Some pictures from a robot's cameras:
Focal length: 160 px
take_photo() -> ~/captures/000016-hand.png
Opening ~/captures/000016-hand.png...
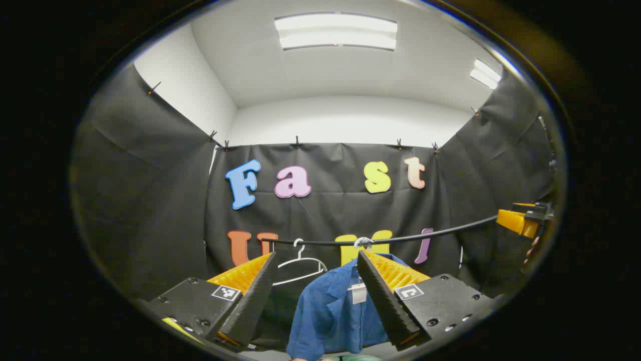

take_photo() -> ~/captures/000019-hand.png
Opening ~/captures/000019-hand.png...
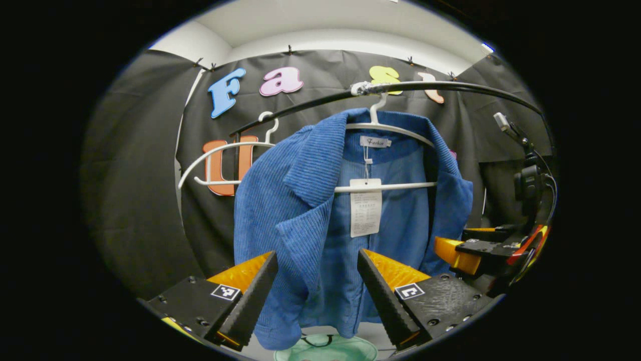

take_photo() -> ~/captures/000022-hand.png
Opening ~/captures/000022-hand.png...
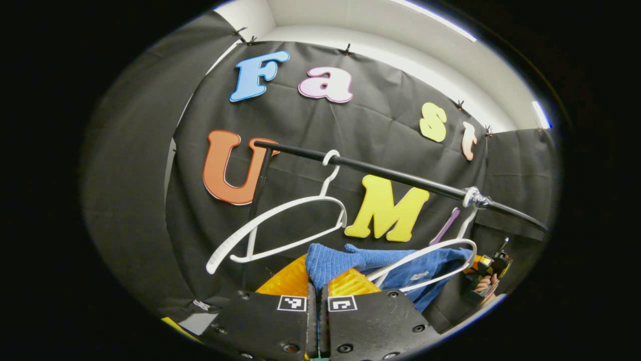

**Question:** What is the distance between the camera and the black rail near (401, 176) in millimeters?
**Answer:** It's about 204 mm away.

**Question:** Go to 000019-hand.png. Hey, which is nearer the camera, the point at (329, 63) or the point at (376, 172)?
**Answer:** I'd say the point at (376, 172).

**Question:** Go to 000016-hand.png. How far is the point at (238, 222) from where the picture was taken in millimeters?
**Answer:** Approximately 838 mm.

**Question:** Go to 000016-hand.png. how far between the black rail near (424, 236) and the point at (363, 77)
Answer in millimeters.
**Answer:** Looks like 2337 mm.

